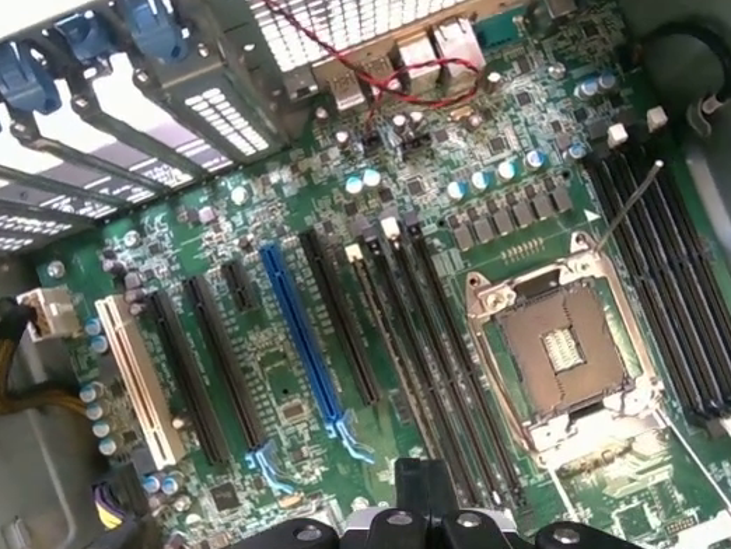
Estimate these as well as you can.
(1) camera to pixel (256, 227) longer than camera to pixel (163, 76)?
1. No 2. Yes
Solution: 2
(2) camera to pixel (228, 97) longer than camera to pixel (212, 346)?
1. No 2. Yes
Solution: 1
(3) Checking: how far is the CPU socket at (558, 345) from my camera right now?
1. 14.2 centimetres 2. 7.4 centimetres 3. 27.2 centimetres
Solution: 3
